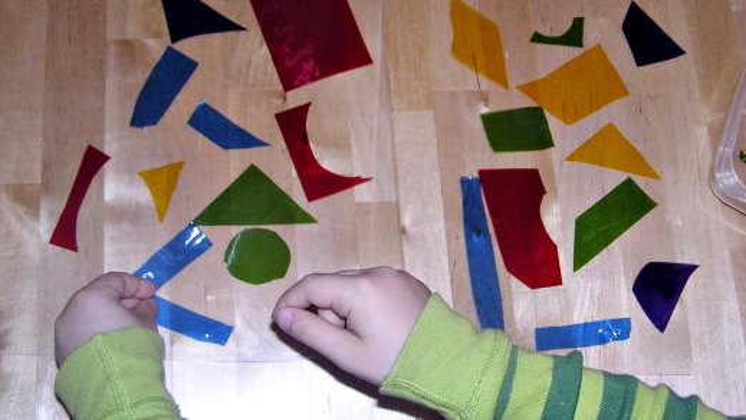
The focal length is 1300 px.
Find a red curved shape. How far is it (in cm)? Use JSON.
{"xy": [521, 226], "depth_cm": 81.2}
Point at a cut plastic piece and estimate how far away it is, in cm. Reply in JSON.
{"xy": [480, 256], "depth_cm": 80.3}
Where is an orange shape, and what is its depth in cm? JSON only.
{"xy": [578, 87], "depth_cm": 84.7}
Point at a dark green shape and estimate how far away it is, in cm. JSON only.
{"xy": [253, 203], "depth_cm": 79.6}
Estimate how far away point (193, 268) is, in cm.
78.1
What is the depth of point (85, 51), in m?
0.81
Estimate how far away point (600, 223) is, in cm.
82.1
